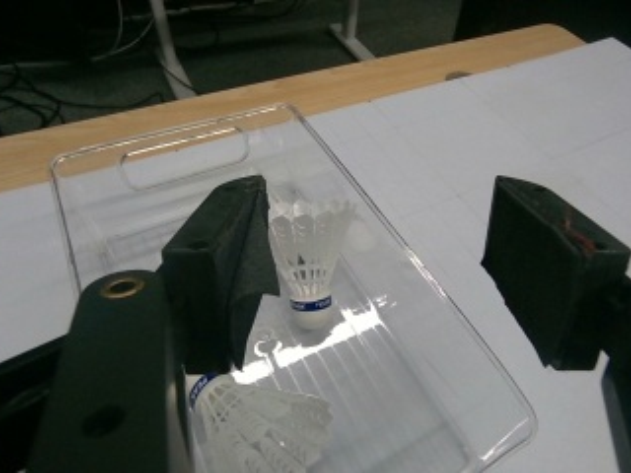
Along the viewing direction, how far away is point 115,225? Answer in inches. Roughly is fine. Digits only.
13
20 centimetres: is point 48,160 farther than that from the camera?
Yes
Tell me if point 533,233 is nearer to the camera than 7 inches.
Yes
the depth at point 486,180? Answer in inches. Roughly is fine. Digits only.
15
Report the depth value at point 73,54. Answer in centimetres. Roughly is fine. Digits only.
161
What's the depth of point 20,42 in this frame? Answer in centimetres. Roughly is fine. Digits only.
152
